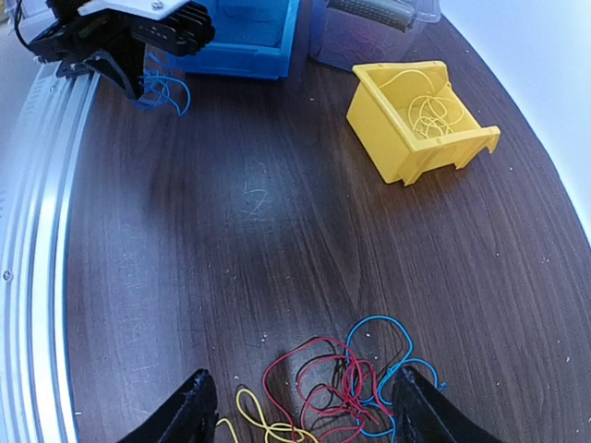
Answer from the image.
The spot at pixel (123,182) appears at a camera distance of 29 cm.
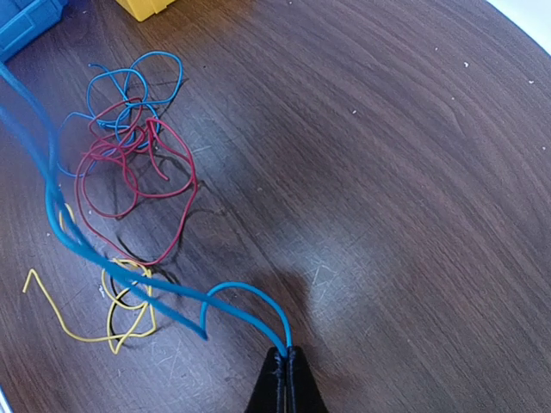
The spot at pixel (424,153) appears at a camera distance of 19 cm.
